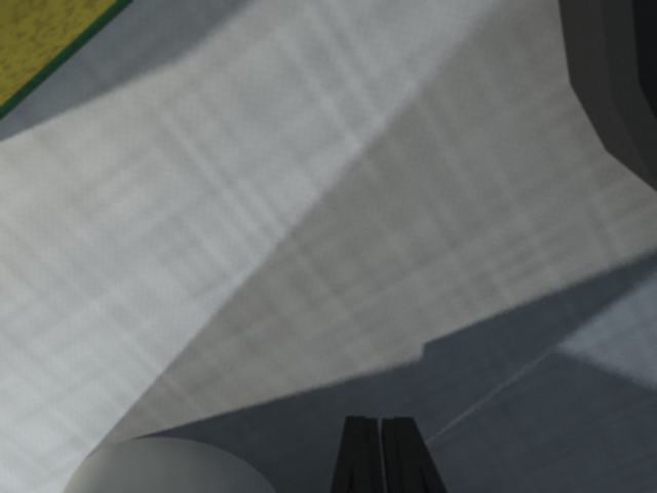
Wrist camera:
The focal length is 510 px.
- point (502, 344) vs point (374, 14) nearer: point (374, 14)
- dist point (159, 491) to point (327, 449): 37 millimetres
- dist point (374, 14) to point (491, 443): 94 millimetres
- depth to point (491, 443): 117 millimetres
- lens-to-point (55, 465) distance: 122 millimetres
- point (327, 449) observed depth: 119 millimetres
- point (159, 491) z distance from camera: 105 millimetres
